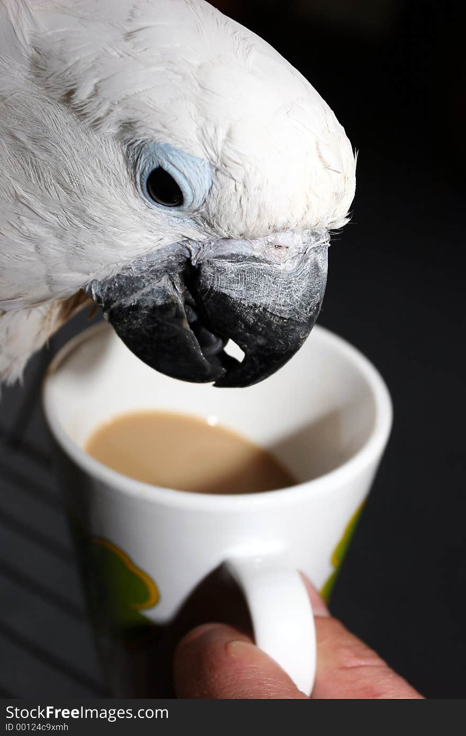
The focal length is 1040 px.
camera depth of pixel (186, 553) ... 0.250 m
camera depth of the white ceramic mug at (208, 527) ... 0.244 m
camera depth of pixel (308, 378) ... 0.300 m
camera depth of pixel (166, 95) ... 0.217 m
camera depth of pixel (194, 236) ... 0.235 m
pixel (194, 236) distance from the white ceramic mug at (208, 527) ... 0.068 m
